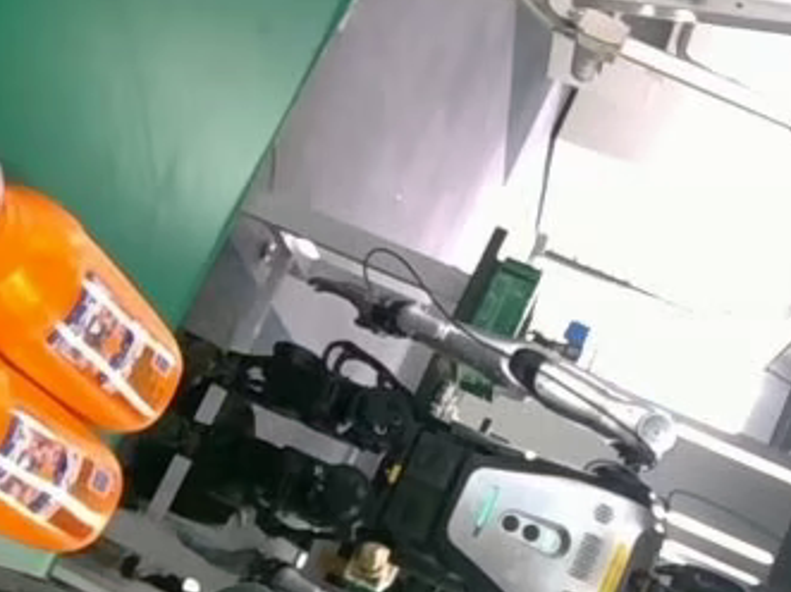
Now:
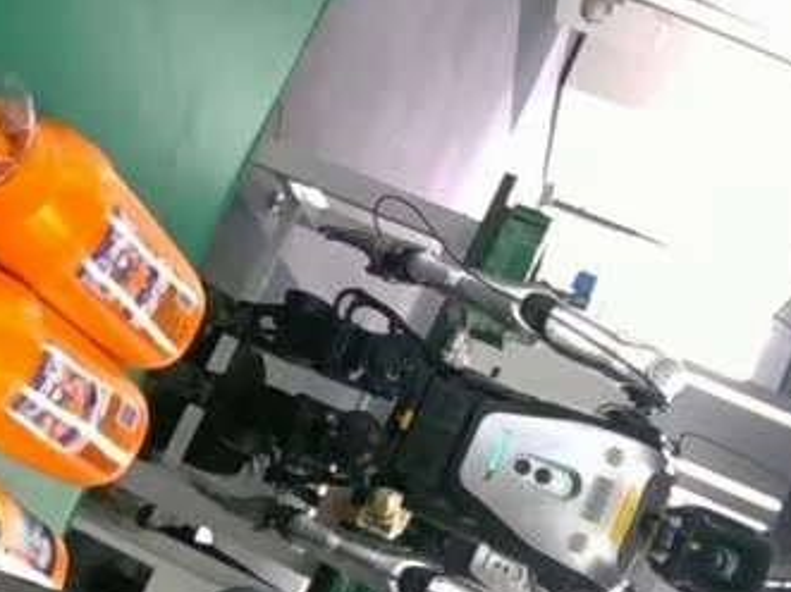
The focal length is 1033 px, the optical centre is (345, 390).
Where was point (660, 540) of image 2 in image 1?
out of view
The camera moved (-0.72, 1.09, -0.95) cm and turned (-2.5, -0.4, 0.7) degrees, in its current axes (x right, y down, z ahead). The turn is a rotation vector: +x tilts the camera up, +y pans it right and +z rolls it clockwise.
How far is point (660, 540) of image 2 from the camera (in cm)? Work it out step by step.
In image 1: out of view, so can't triangulate
Depth ≈ 165.4 cm
